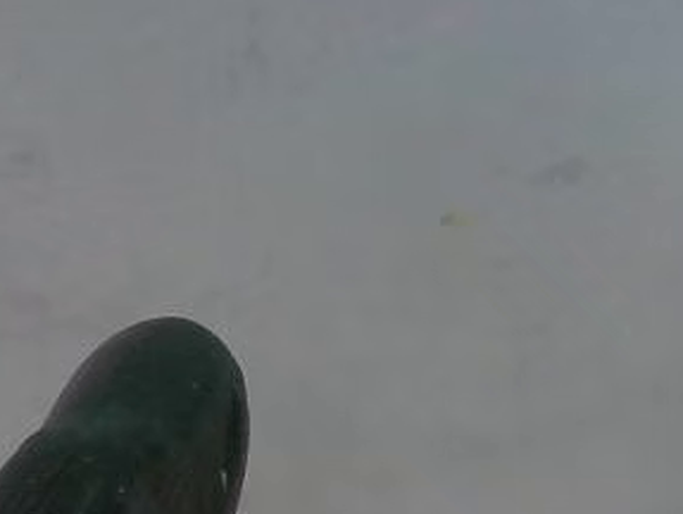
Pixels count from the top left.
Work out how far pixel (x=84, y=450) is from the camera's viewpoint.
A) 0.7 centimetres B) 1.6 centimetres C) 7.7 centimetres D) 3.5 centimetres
C)
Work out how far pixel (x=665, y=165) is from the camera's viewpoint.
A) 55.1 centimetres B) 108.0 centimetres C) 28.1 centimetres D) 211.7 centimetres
A)
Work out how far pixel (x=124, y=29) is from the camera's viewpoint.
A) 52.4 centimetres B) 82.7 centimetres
A)
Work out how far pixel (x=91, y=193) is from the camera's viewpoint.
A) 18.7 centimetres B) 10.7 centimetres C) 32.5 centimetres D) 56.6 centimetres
D)
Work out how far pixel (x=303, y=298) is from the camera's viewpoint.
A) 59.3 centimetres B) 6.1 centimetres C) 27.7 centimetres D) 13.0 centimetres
A)
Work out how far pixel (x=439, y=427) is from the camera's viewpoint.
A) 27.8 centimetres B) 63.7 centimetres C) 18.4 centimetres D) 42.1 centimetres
B)
